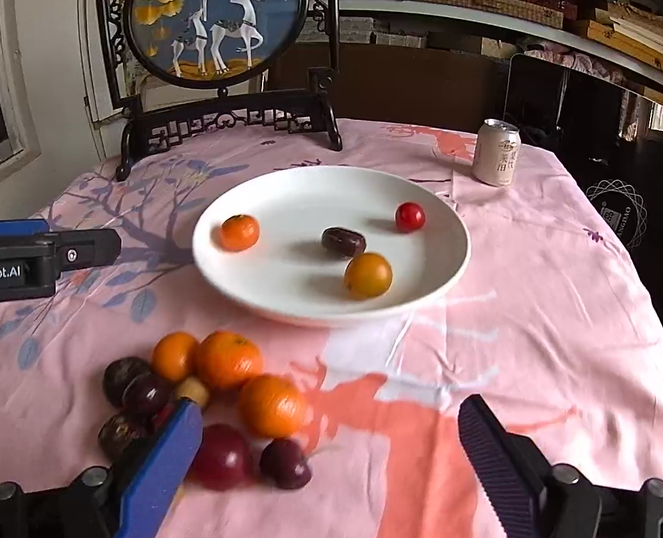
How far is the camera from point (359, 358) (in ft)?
0.835

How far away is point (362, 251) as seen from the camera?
12.96 inches

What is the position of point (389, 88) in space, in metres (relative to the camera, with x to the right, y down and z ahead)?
(0.195, -0.623, 1.135)

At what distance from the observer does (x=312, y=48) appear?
115.2 centimetres

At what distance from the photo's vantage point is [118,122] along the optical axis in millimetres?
1358

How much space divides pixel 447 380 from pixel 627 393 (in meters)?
0.157

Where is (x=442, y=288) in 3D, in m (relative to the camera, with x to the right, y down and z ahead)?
(0.082, 0.013, 0.261)

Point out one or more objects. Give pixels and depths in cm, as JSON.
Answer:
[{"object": "plate", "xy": [298, 276], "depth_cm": 31.7}]

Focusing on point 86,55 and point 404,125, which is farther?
point 86,55

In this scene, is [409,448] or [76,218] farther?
[76,218]

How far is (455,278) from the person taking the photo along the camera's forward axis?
0.271m

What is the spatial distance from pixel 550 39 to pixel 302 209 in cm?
118.1

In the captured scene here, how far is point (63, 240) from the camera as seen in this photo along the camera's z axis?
12.7cm

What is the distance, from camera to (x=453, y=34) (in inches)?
42.89

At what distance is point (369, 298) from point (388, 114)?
1.065 m

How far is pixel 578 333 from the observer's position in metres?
0.258

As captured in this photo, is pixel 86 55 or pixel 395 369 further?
pixel 86 55

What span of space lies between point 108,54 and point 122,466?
669mm
